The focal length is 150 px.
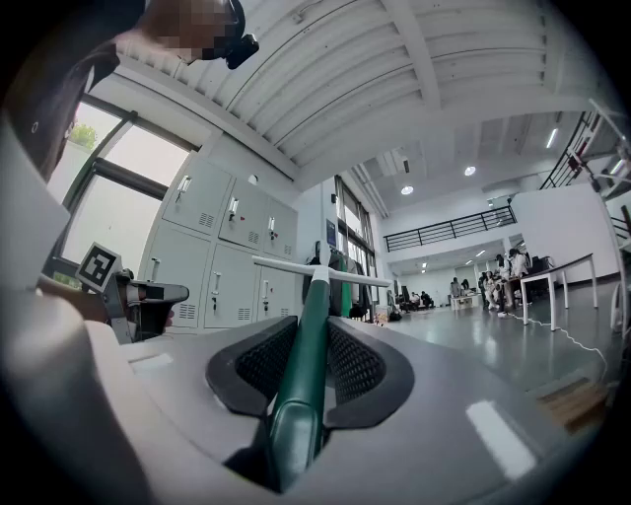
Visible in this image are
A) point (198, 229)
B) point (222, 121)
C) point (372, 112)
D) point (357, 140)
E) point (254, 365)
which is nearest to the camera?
point (254, 365)

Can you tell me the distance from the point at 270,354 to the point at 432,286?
619.8cm

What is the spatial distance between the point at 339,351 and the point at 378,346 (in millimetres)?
31

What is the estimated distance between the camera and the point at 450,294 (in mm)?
3954

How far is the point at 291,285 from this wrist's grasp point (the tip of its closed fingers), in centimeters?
93.5

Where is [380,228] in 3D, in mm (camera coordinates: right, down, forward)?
(2772, -810, 5957)

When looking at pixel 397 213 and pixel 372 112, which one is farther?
pixel 397 213

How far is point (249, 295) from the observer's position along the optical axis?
746 millimetres

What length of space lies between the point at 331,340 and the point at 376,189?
5740mm

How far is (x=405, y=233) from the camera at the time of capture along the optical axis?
5570 mm

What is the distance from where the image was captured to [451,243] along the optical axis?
4.193 m

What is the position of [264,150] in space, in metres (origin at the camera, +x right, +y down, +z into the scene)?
(-0.574, -1.124, 1.501)

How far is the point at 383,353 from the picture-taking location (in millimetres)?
56

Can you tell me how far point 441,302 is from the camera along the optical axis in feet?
13.469

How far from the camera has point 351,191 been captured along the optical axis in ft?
16.419

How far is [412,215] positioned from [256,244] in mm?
6414

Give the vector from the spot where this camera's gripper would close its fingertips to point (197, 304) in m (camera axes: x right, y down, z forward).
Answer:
(-0.502, 0.195, 0.423)

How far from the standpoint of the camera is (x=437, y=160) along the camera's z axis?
317.7 cm

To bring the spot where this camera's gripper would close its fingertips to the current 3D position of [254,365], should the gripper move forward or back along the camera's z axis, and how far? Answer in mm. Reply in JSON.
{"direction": "back", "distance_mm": 48}

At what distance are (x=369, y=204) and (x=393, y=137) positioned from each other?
4.529m

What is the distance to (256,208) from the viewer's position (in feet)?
2.953

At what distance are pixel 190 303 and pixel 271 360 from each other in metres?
0.689

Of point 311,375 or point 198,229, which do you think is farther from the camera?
point 198,229

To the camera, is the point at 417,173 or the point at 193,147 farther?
the point at 417,173

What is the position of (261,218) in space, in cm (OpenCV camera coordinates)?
(-33.7, -18.7, 91.7)

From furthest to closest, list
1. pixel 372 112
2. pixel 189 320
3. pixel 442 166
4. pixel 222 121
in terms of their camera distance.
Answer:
pixel 442 166 → pixel 372 112 → pixel 222 121 → pixel 189 320

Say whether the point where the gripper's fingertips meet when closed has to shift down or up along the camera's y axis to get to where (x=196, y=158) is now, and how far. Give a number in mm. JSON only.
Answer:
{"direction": "up", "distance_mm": 537}
